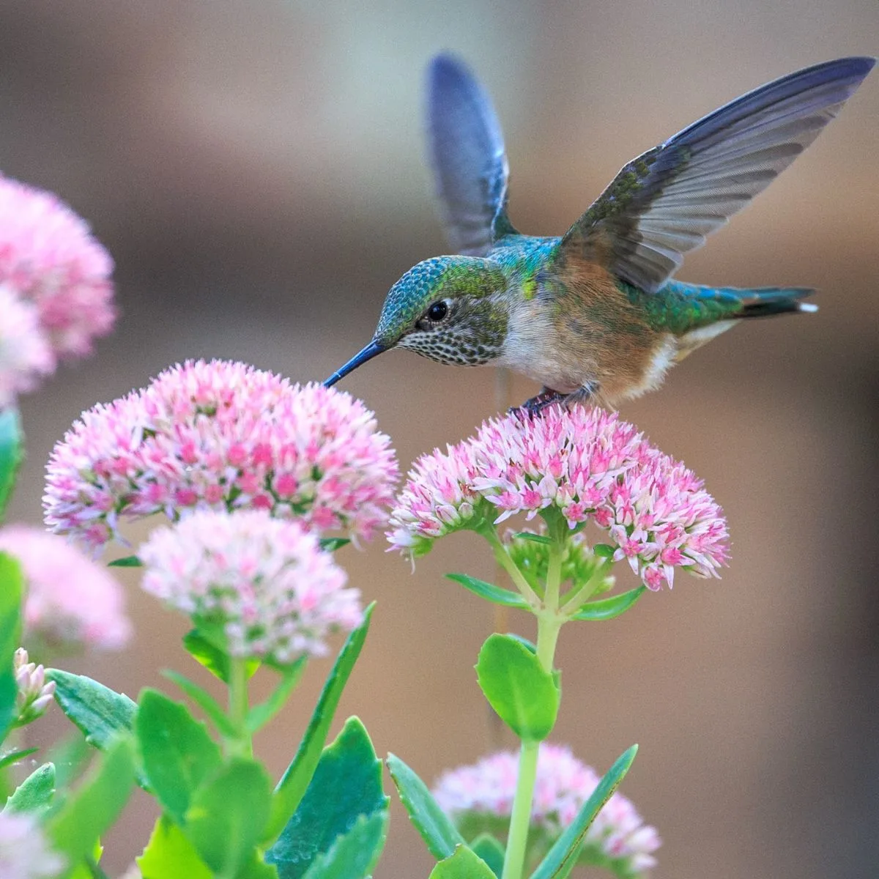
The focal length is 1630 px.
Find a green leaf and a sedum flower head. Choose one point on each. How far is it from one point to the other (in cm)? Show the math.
Green leaf: at (316, 733), depth ≈ 25.7 cm
Sedum flower head: at (220, 455), depth ≈ 25.9 cm
Difference across the image ≈ 4.6 cm
Depth difference = 25.9 − 25.7 = 0.2 cm
Straight-line distance = √(difference across the image² + depth difference²) = √(4.6² + 0.2²) = 4.6 cm
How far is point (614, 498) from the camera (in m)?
0.29
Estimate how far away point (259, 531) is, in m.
0.24
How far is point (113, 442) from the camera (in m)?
0.26
